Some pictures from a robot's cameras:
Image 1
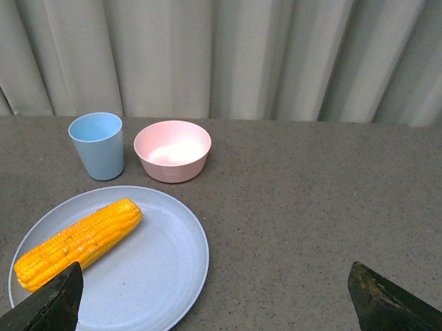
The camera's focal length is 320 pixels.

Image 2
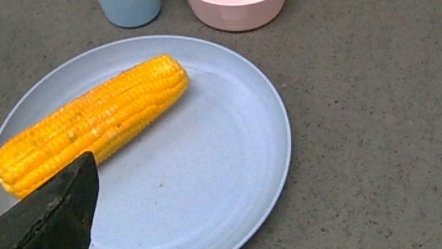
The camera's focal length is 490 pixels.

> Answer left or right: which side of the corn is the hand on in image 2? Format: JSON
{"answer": "right"}
